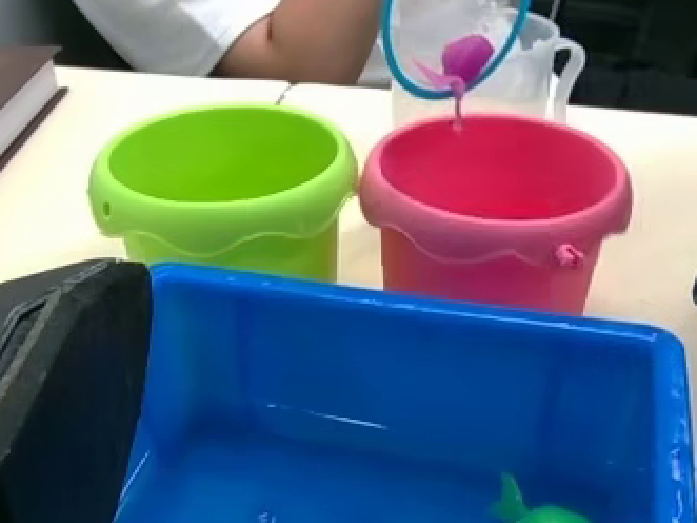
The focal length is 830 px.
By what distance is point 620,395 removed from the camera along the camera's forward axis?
28.1cm

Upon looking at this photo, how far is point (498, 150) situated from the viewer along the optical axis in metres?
0.41

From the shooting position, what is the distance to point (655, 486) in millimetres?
225

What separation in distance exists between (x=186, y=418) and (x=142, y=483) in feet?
0.10

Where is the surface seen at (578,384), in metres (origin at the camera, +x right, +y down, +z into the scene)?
(0.080, 0.043, 0.284)

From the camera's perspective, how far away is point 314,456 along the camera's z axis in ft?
1.06

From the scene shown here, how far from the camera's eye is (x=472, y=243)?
0.33 meters

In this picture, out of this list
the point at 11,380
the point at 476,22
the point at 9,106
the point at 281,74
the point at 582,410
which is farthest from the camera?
the point at 281,74

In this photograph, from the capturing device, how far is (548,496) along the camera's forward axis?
296mm

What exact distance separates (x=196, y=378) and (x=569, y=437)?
0.14 m

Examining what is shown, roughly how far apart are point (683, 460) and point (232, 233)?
196mm

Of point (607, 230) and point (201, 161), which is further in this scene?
point (201, 161)

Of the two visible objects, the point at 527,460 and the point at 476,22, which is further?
the point at 476,22

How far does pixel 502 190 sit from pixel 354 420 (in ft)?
0.52

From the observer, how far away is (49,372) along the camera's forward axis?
0.07 meters

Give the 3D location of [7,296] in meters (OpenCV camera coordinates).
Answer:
(-0.031, 0.003, 0.076)

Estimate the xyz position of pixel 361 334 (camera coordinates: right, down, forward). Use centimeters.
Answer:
(0.4, 2.7, 30.4)

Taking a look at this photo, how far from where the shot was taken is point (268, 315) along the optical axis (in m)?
0.31

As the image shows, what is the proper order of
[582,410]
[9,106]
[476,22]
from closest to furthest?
1. [582,410]
2. [476,22]
3. [9,106]

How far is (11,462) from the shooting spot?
5.9 cm

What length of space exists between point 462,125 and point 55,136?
375 millimetres

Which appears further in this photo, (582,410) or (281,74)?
(281,74)

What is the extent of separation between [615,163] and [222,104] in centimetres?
20.3
